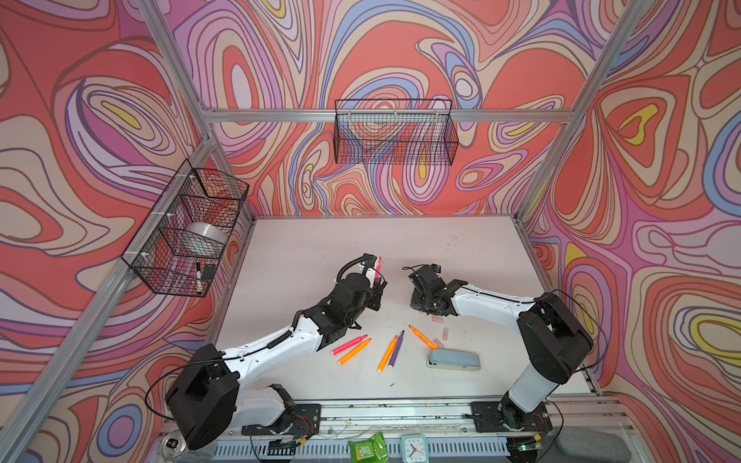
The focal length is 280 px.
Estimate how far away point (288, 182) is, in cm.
114.4
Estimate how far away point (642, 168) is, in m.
0.709
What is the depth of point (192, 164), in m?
0.824
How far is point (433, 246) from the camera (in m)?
1.133
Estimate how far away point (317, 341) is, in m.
0.557
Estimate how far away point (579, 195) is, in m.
0.917
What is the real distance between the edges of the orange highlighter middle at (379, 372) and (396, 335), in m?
0.120
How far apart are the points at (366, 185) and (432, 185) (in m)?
0.274
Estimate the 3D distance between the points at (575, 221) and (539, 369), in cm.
65.6
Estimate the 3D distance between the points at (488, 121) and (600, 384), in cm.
90.0
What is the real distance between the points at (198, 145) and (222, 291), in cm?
51.2
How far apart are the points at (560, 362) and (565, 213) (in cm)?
71.8
